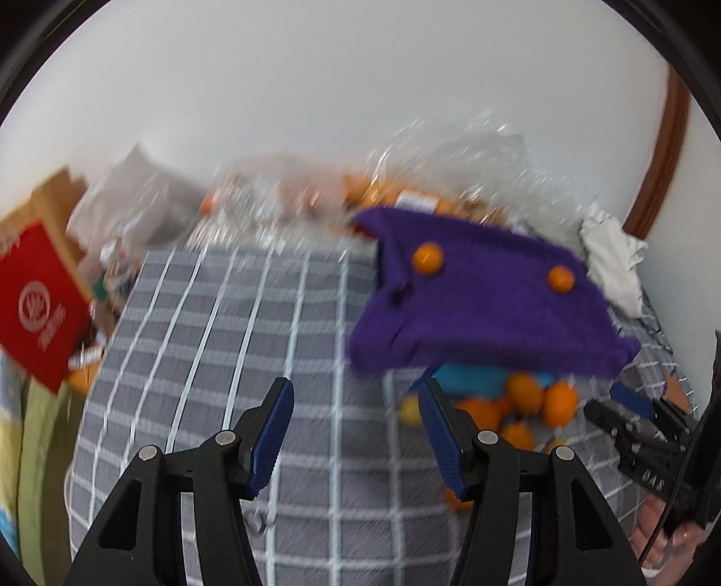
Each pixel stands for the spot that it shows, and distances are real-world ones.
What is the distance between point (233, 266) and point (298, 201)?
112 mm

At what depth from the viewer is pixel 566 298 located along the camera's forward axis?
314 mm

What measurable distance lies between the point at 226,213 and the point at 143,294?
0.137m

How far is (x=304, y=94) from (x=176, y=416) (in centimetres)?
46.8

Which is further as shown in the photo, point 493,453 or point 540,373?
point 540,373

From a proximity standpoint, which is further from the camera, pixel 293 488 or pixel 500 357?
pixel 500 357

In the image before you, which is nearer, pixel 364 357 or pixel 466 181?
pixel 364 357

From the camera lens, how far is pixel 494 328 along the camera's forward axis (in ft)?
0.872

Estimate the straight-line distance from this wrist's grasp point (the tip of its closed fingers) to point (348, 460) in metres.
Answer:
0.084

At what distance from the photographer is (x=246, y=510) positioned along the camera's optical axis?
143mm

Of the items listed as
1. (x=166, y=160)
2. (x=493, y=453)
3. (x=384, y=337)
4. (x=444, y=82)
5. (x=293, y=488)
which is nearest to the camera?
(x=493, y=453)

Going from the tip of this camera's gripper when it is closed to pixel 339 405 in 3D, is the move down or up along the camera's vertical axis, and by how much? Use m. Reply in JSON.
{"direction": "down", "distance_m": 0.036}

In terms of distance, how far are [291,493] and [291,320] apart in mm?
152

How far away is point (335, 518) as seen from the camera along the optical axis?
149mm

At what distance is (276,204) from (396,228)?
153 mm

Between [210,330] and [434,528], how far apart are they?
25.1 cm

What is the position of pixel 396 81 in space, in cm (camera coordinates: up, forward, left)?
(36.5, 32.1, -6.4)

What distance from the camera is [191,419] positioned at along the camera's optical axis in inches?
7.01

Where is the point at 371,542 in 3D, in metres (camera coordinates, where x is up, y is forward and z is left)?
(-0.153, 0.138, -0.011)

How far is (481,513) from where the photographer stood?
45mm

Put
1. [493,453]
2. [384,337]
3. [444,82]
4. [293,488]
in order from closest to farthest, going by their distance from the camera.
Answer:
1. [493,453]
2. [293,488]
3. [384,337]
4. [444,82]

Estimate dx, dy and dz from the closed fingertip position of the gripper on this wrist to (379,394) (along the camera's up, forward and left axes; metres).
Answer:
(-0.030, 0.084, -0.019)

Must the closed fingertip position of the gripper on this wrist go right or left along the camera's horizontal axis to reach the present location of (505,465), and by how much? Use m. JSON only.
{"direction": "right", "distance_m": 0.041}

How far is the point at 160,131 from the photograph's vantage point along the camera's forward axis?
34.6 centimetres

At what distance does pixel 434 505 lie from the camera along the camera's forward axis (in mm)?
157

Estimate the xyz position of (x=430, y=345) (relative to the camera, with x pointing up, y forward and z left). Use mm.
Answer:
(-26, 217, -60)

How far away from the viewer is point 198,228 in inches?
13.63
